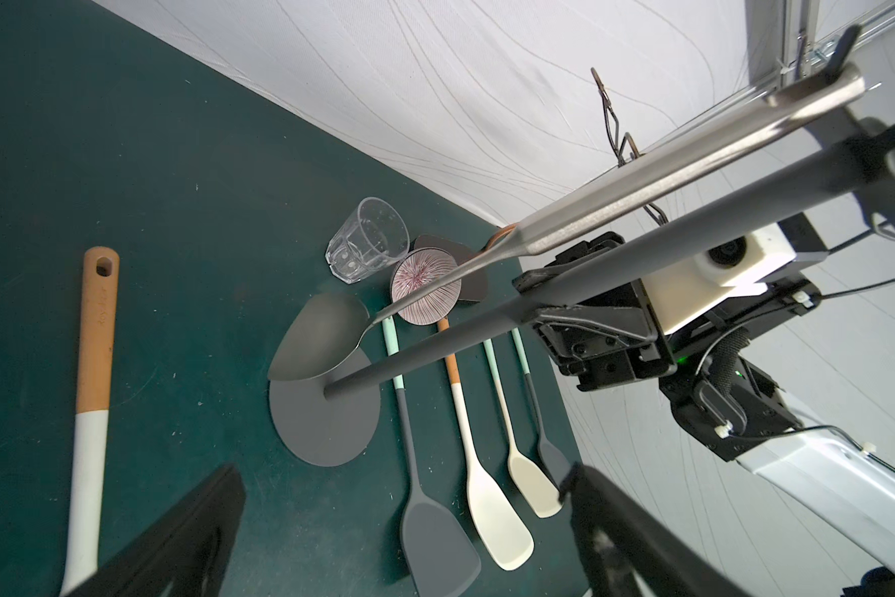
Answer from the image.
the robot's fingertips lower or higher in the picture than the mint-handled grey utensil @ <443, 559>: higher
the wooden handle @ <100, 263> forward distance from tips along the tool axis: 20cm
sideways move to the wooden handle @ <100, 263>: left 25cm
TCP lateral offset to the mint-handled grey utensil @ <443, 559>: right 4cm
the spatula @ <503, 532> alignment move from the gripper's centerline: right 13cm, down 38cm
